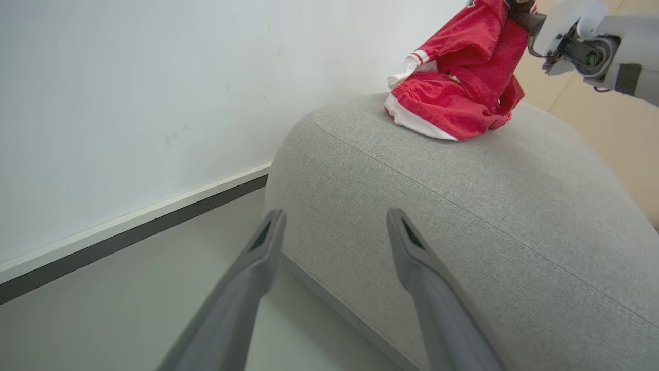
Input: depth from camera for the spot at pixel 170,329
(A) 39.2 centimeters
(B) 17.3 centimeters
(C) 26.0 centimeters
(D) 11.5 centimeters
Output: (A)
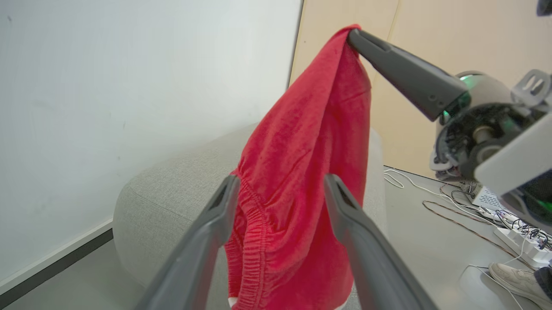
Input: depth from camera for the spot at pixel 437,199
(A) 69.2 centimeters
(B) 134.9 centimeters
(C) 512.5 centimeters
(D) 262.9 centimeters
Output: (B)
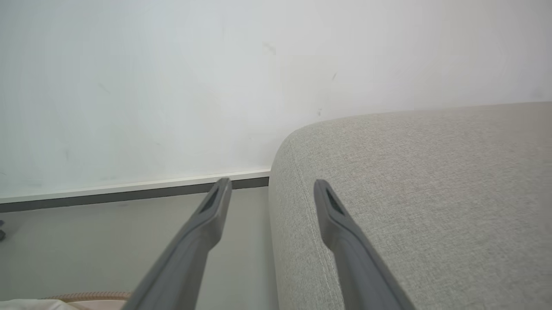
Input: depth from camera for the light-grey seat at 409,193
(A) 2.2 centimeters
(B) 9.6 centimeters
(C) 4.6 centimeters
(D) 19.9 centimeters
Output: (D)
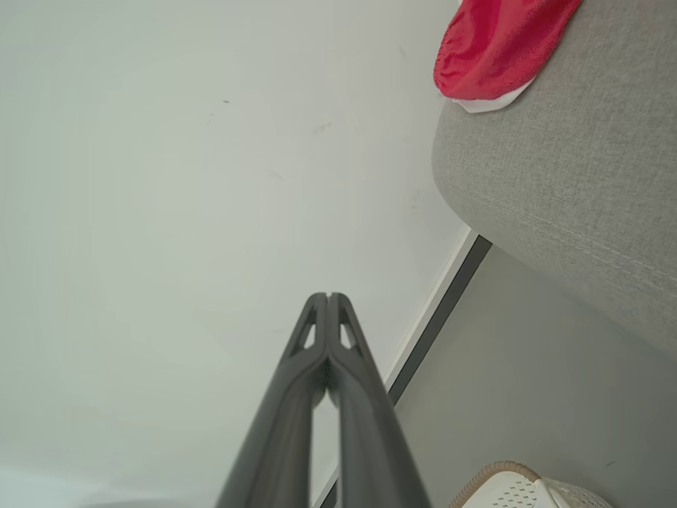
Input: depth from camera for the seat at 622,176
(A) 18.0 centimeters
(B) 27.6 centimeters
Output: (A)
